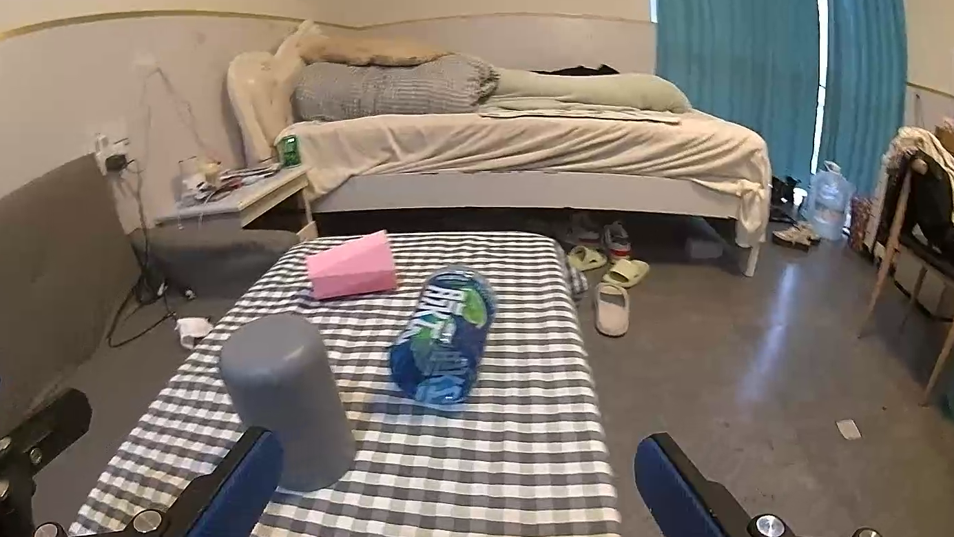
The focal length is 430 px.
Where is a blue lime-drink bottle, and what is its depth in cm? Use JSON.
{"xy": [435, 355], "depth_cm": 29.5}
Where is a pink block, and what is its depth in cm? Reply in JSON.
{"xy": [355, 267], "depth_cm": 45.3}
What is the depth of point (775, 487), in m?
0.70
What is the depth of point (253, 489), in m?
0.09
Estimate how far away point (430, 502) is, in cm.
24.6
